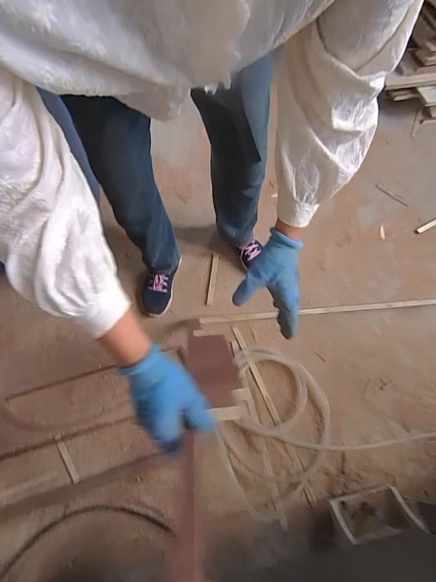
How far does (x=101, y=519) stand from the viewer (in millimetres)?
875

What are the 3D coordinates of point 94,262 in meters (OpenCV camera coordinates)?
(-0.134, -0.031, 0.340)

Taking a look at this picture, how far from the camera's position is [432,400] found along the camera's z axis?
1012 millimetres

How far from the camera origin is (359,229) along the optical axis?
4.123ft

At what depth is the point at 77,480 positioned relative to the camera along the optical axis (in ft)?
2.991

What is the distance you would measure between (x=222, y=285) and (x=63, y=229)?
821 mm

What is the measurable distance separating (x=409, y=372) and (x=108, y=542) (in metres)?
1.008

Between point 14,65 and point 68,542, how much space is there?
3.560 ft

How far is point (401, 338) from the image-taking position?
108.4 centimetres

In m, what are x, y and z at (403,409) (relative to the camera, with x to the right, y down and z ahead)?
(0.569, 0.363, 1.005)

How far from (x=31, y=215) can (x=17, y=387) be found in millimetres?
895

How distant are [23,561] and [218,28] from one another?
1.193 m

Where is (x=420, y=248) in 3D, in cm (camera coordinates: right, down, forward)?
(78.9, -17.1, 125.4)

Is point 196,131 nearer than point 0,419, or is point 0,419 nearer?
point 0,419

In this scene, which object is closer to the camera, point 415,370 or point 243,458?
point 243,458

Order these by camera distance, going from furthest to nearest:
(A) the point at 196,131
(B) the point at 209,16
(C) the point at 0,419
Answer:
(A) the point at 196,131, (C) the point at 0,419, (B) the point at 209,16

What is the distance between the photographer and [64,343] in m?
1.041

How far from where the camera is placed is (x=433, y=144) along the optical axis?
147.8 cm

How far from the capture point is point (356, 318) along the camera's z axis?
1.110m

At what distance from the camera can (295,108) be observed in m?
0.372

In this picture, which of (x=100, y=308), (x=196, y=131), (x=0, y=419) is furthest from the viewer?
(x=196, y=131)

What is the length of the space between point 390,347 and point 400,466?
34.5 centimetres

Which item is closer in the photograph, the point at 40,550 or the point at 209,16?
the point at 209,16
